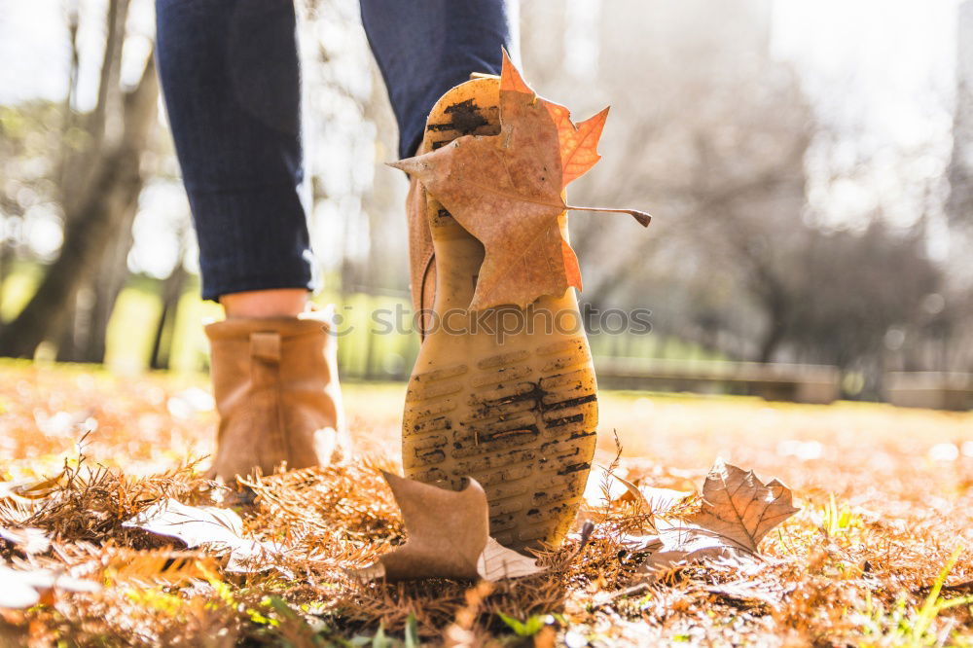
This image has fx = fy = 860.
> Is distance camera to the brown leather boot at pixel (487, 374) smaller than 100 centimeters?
Yes
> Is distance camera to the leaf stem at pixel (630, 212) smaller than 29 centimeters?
No
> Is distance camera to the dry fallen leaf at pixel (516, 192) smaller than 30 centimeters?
No
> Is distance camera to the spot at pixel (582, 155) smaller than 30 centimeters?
No
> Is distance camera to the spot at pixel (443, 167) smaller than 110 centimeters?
Yes
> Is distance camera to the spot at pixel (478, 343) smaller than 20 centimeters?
No
